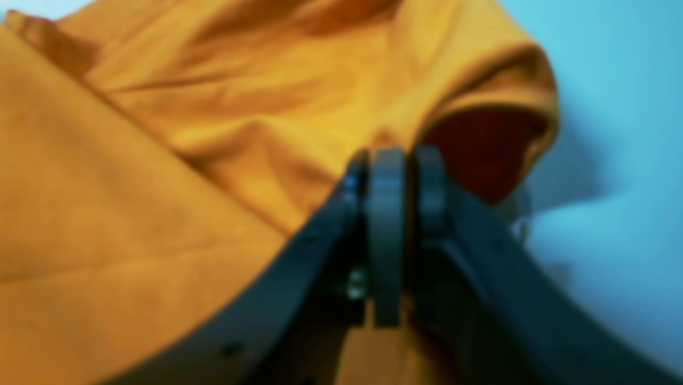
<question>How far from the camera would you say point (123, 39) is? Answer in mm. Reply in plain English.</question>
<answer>Point (123, 39) is at a depth of 186 mm.</answer>
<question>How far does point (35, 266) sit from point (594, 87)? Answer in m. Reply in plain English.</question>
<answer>The estimated distance from point (35, 266) to point (594, 87) is 0.233 m.</answer>
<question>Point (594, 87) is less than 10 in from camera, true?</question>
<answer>yes</answer>
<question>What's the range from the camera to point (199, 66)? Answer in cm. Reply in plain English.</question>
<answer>From where the picture was taken, point (199, 66) is about 17.8 cm away.</answer>
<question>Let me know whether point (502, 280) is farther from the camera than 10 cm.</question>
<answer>no</answer>
